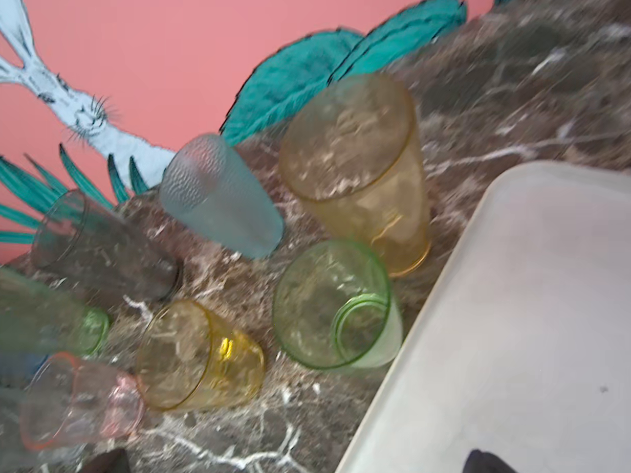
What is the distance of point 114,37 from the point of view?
1.274ft

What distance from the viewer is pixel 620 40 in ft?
1.034

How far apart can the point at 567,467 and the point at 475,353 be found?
0.254 ft

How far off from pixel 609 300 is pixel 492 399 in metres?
0.097

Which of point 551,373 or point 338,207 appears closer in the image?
point 338,207

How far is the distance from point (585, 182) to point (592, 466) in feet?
0.591

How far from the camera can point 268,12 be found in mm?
387

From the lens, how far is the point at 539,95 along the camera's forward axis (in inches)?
12.79

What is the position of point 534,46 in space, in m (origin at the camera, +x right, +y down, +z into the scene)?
(0.197, -0.160, 0.349)

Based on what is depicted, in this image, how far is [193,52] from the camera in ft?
1.348

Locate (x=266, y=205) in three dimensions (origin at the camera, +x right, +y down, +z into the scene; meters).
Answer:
(-0.050, -0.026, 0.345)

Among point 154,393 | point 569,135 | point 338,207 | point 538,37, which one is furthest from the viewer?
point 538,37

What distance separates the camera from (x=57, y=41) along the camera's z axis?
0.384 m

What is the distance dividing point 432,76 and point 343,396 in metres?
0.314

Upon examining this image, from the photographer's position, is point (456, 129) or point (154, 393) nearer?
point (154, 393)

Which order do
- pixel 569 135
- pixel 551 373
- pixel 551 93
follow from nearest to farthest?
pixel 551 373
pixel 569 135
pixel 551 93

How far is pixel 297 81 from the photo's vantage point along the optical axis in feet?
1.475

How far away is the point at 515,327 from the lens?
0.252m

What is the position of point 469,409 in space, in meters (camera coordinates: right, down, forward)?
(0.107, 0.115, 0.239)

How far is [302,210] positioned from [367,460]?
23.6 cm

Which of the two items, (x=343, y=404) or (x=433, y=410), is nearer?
(x=433, y=410)

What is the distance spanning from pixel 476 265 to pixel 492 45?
8.57 inches

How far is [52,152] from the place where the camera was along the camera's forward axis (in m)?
0.494
